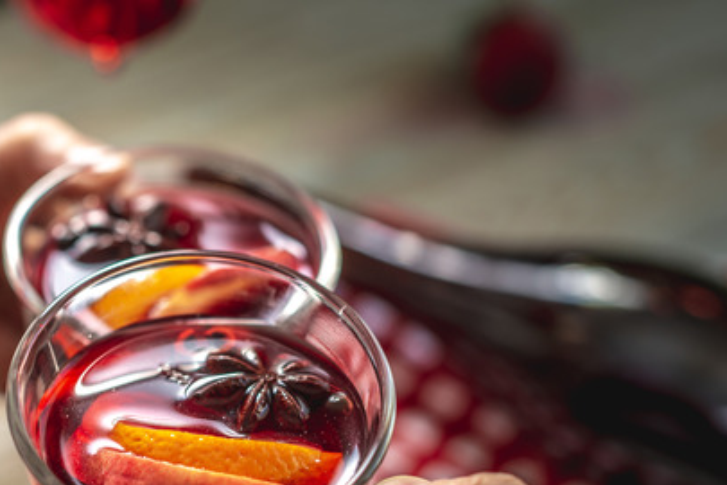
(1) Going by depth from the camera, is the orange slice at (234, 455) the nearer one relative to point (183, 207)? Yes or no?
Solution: yes
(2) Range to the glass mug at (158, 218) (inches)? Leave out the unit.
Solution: 16.6
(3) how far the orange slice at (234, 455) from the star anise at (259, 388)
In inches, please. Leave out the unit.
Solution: 0.7
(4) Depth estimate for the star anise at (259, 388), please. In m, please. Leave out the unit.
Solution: 0.352
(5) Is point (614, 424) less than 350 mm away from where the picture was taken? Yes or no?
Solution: no
